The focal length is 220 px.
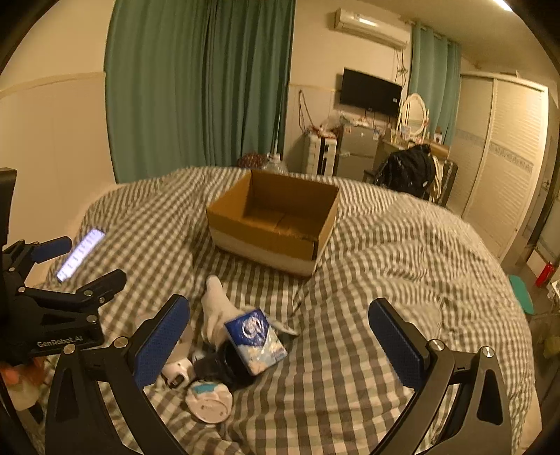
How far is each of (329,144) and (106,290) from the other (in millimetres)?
2067

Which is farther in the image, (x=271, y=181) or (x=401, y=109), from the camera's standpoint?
(x=401, y=109)

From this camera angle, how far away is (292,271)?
1.298ft

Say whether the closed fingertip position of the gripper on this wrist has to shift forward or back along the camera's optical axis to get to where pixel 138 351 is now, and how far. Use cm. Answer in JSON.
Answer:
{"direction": "back", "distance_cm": 7.4}

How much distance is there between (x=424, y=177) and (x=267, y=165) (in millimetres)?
1291

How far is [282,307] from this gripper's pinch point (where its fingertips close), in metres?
0.229

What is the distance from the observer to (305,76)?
187.6cm

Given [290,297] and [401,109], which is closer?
[290,297]

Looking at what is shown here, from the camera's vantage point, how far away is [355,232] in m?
0.474

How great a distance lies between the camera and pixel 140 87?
0.852 meters

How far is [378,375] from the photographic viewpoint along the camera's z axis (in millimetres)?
150

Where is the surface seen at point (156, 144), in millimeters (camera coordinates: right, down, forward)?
(-854, -624, 1231)

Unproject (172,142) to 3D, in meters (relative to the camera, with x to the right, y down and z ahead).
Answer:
(-0.851, -0.728, 1.454)

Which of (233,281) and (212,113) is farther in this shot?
(212,113)

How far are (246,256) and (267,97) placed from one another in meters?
2.277

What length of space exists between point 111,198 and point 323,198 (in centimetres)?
62.1

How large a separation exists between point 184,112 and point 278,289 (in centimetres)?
187.7

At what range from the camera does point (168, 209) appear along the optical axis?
43.9 cm

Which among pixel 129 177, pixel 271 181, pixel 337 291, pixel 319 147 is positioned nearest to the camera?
pixel 337 291

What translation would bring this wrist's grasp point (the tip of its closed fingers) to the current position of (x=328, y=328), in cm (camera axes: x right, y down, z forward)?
(5.6, 7.3, 10.3)

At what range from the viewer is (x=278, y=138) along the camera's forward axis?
230.1 cm

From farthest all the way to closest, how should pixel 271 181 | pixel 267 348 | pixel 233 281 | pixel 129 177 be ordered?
pixel 129 177
pixel 271 181
pixel 233 281
pixel 267 348

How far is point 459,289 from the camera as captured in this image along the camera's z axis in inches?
13.87

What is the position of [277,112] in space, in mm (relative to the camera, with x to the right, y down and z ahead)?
(-32, -1384, 2166)

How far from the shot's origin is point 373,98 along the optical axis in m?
1.913

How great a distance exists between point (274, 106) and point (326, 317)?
243.7 centimetres

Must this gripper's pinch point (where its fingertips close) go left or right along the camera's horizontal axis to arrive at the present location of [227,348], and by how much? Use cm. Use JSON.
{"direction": "left", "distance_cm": 6.4}
